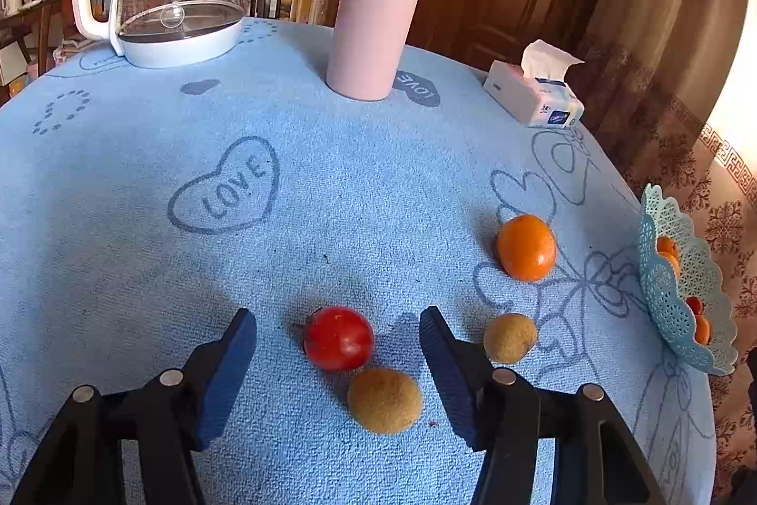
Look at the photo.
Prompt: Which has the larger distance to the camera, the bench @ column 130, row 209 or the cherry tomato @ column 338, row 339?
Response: The bench is further.

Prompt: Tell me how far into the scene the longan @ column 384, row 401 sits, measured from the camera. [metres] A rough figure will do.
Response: About 0.10 m.

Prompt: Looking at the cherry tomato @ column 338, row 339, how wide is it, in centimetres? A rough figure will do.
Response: Approximately 3 cm.

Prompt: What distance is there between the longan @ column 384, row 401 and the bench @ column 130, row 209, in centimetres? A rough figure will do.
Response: About 16 cm apart.

